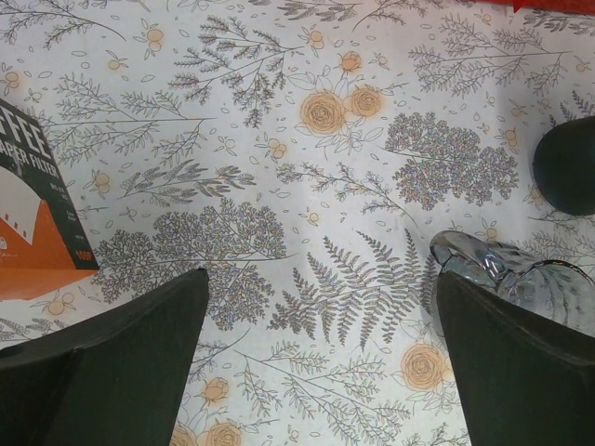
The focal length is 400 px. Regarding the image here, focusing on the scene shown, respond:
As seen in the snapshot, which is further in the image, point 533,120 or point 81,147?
point 533,120

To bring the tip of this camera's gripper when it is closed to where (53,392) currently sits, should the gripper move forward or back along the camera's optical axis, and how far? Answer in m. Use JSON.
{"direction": "back", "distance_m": 0.079}

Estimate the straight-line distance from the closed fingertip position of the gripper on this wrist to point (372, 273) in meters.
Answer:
0.20

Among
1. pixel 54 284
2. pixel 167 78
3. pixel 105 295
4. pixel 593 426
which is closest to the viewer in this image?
pixel 593 426

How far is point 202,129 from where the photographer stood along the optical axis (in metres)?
0.34

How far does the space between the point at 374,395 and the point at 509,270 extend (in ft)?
0.51

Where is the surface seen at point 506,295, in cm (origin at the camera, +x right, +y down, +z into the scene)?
(14.1, 4.9, 25.8)

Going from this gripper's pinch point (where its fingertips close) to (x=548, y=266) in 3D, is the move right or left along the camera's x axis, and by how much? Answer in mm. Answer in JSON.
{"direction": "right", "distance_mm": 161}

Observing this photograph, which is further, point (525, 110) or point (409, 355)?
point (525, 110)

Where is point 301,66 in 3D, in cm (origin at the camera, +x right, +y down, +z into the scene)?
(0.4, -13.9, 35.6)

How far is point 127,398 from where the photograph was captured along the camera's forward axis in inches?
3.68

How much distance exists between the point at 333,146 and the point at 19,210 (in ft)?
0.75

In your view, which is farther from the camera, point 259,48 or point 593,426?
point 259,48

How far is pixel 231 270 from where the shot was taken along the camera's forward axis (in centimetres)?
33.4

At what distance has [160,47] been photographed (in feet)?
1.15

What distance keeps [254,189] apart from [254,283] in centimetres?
7.9

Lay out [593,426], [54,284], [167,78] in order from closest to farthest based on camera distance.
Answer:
[593,426]
[54,284]
[167,78]

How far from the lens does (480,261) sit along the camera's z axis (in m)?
0.29

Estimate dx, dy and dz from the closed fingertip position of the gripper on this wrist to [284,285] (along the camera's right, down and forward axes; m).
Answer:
(-0.020, 0.032, 0.186)

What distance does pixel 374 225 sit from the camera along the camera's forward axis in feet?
1.13

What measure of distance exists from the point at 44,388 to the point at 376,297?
295mm

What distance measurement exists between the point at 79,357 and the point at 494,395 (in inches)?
3.67

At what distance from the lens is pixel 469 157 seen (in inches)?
14.04

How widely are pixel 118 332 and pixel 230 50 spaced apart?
31.6 cm

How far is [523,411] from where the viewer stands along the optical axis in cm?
8.1

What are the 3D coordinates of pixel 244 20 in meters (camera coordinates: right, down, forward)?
(-0.046, -0.178, 0.357)

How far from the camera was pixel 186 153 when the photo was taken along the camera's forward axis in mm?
342
